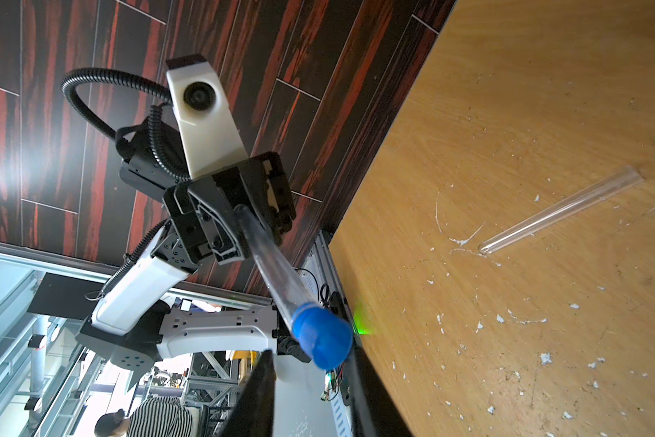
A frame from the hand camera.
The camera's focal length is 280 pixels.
If you want to line up with the bare tube @ x=625, y=177, is it a left or a right move?
Answer:
right
How far would the fingers have to move in a straight line to touch the blue stopper?
Answer:
1.1 centimeters
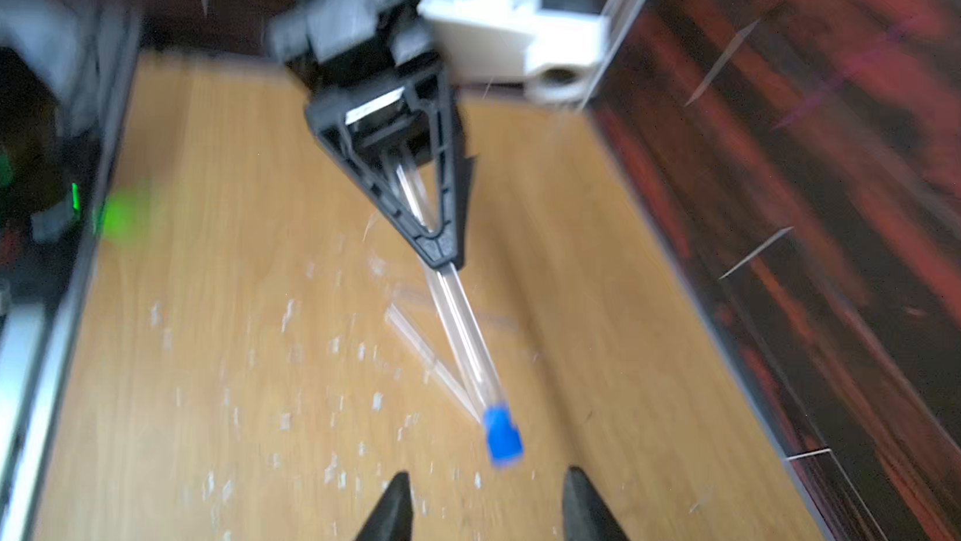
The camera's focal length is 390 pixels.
If you want to line up with the blue stopper @ x=504, y=439, is it a left or a right move?
Answer:
right
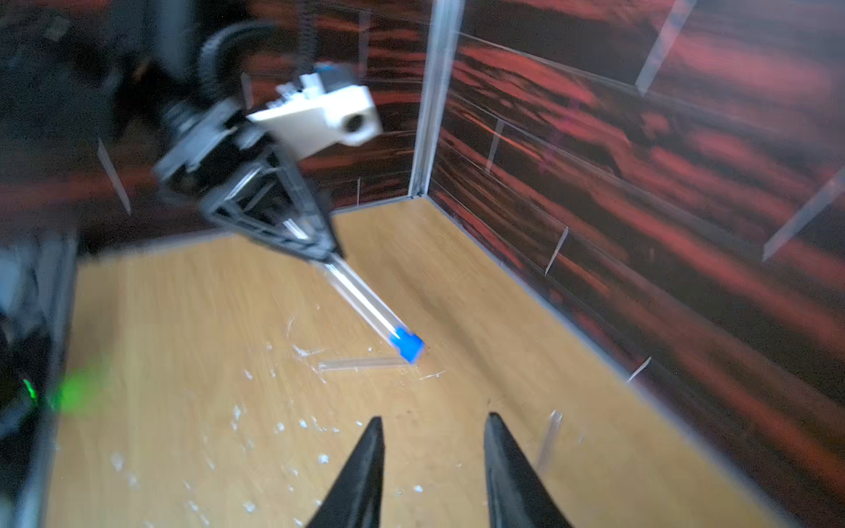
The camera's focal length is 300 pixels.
If you want to line up with the blue stopper @ x=406, y=342, is it a left or a right move?
Answer:
left
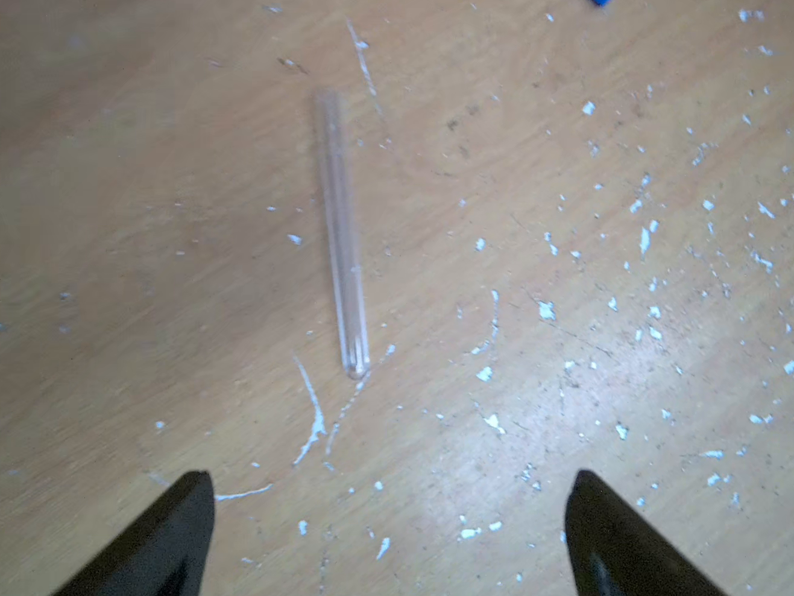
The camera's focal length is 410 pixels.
If you want to line up with the bare test tube @ x=329, y=124, is it a left or a right move?
Answer:
left
